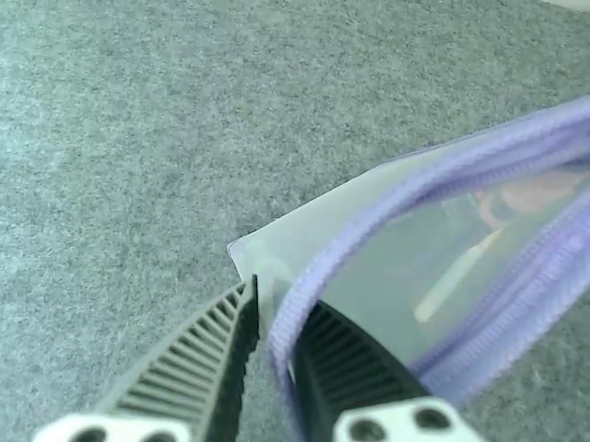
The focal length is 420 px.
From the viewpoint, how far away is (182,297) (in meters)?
0.238

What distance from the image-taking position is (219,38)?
282 mm

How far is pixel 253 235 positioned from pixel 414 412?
0.185 m

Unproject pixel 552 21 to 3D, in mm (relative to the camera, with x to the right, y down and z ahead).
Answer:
(215, -160, 339)

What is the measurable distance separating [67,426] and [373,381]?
57mm

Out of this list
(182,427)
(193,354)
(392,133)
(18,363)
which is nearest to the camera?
(182,427)

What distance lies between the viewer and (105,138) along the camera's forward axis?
252 mm

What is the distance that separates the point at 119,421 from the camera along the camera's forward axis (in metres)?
0.072

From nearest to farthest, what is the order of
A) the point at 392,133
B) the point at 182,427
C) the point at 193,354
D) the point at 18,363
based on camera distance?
the point at 182,427
the point at 193,354
the point at 18,363
the point at 392,133

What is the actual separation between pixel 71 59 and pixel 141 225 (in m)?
0.113

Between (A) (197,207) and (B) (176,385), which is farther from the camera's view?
(A) (197,207)

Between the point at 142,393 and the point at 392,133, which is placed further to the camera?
the point at 392,133

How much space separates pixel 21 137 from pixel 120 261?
92 mm

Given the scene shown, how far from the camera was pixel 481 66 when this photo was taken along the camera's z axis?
1.037ft

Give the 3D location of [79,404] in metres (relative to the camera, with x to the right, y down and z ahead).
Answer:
(-0.106, 0.095, 0.214)

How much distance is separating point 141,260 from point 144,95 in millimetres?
104

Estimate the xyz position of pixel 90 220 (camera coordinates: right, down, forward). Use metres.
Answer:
(-0.111, 0.001, 0.238)

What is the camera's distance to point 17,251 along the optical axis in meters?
0.227

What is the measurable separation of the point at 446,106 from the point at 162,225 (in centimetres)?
21.7

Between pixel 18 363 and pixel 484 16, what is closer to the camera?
pixel 18 363

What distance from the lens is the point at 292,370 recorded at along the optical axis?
0.107 m

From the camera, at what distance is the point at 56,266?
22.8cm

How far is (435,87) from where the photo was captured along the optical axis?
0.308 m
